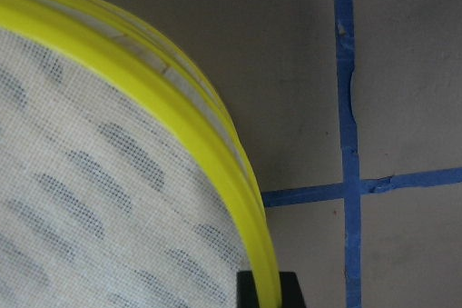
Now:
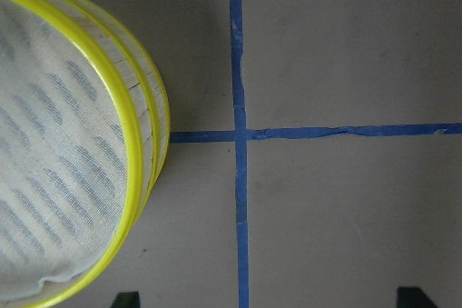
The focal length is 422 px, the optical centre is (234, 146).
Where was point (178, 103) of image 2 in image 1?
[259, 151]
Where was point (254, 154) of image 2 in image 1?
[372, 214]
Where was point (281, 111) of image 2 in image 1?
[412, 149]
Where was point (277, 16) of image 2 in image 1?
[406, 9]
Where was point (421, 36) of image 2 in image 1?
out of view
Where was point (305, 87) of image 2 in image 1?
[447, 112]
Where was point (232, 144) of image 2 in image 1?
[340, 202]
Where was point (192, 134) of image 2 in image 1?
[281, 194]
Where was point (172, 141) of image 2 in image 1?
hidden
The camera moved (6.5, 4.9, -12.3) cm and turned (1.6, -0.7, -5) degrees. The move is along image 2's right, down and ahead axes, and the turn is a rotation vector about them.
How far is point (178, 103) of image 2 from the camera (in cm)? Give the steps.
Same point in image 1: (259, 151)
Lens distortion: small
Without the rotation = (259, 151) rotated by (-1.6, 0.7, 5) degrees = (263, 165)
Parallax in x = 263 − 178 = 85 px
Pixels from centre = 263 − 234 = 29 px
Depth = (focal length × move right − pixels from centre × move ahead) ÷ parallax = (422 × 6.5 − 29 × (-12.3)) ÷ 85 = (2743 − (-356.7)) ÷ 85 = 3099.7 ÷ 85 = 36.5 cm
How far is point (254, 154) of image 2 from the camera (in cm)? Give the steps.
Same point in image 1: (372, 214)
Lens distortion: small
Without the rotation = (372, 214) rotated by (-1.6, 0.7, 5) degrees = (371, 239)
Parallax in x = 371 − 254 = 117 px
Pixels from centre = 371 − 234 = 137 px
Depth = (focal length × move right − pixels from centre × move ahead) ÷ parallax = (422 × 6.5 − 137 × (-12.3)) ÷ 117 = (2743 − (-1685.1)) ÷ 117 = 4428.1 ÷ 117 = 37.8 cm
